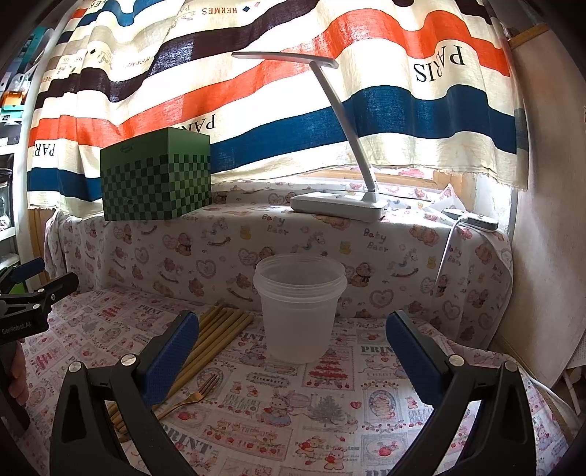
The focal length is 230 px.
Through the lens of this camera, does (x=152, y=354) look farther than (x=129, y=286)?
No

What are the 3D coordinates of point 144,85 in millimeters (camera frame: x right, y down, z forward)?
(-280, -303, 270)

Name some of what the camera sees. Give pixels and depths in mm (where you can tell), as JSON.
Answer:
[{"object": "white cable", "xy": [450, 235]}, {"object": "gold fork", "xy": [190, 397], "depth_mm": 166}, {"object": "translucent plastic cup", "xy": [299, 309], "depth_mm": 200}, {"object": "white desk lamp", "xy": [341, 203], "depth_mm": 280}]

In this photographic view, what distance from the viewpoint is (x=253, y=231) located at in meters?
0.296

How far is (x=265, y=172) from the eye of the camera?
0.383 meters

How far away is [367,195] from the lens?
280mm

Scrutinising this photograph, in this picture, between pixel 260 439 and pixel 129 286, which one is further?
pixel 129 286

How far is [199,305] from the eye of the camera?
33.5 centimetres

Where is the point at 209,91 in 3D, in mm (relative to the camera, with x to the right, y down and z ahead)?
(-172, -321, 359)

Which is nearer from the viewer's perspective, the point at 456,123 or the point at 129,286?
the point at 456,123

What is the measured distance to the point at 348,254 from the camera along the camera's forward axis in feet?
0.954

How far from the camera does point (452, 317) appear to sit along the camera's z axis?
278 mm

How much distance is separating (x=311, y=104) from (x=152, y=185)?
283 millimetres

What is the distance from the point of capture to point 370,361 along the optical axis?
0.227 m

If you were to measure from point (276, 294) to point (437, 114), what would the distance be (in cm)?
33.4

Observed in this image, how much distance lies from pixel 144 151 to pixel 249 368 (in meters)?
0.322

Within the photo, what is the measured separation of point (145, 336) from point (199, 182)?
0.260 meters

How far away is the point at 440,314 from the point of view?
0.298m
